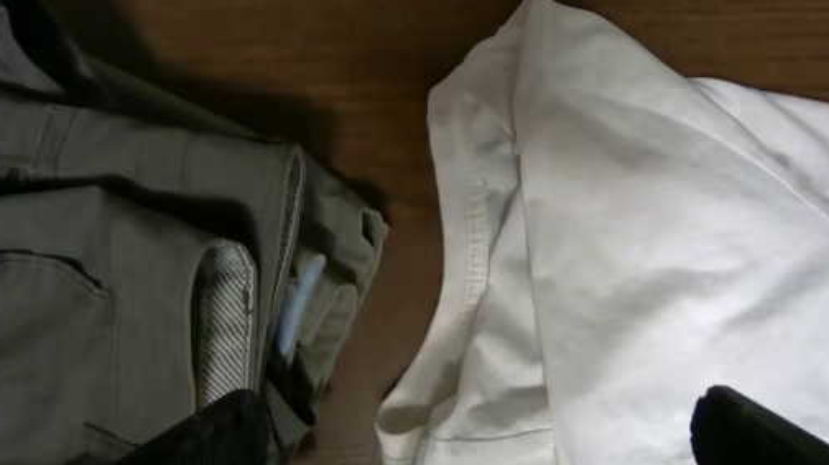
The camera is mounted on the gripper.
lateral correction for the white garment at <716, 234> ... right
approach-axis distance from the gripper tips to the white garment at <716, 234> ... 15.5 cm
